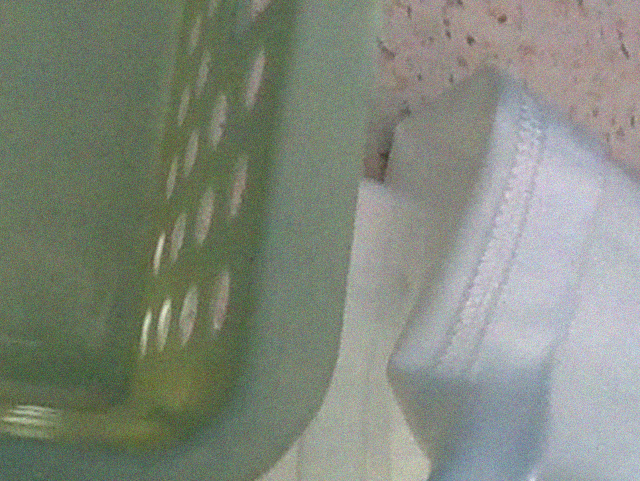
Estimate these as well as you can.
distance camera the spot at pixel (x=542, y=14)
211 mm

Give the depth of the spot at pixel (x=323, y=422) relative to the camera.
166 mm

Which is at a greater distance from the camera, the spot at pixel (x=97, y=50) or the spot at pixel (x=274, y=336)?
the spot at pixel (x=97, y=50)

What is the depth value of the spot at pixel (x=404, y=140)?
182 mm

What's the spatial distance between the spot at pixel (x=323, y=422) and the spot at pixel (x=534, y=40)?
117 mm

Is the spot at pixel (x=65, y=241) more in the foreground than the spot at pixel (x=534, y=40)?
yes

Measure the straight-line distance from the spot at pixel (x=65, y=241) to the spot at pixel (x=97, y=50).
42 mm

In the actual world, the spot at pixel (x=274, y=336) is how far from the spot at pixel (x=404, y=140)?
110 mm

